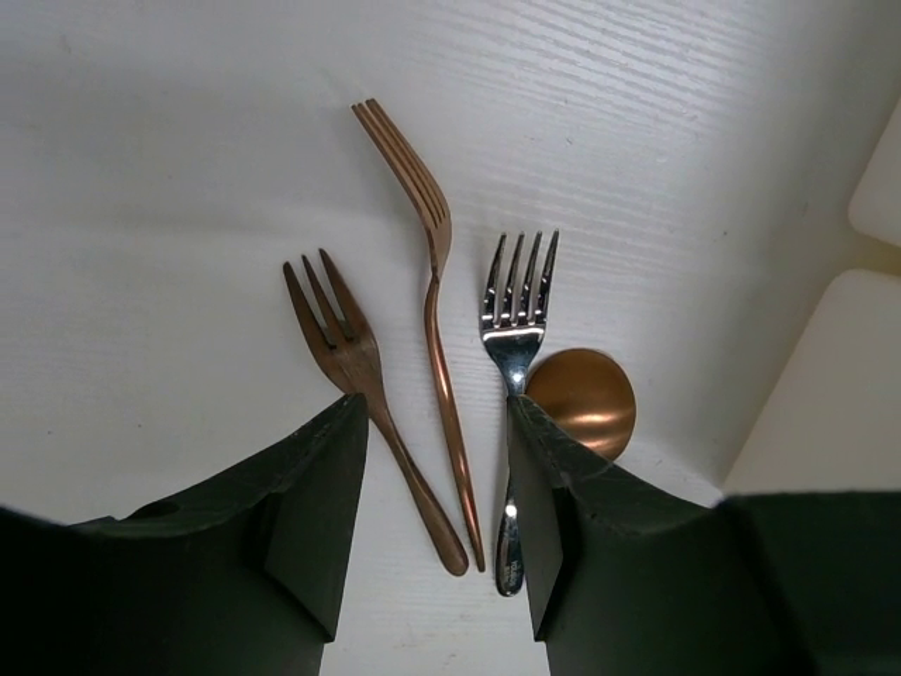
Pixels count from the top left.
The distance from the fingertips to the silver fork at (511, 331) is 8 cm.
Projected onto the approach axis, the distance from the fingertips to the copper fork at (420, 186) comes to 8 cm.
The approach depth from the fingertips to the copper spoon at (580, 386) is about 5 cm.
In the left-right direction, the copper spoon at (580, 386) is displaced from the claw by 6 cm to the right.
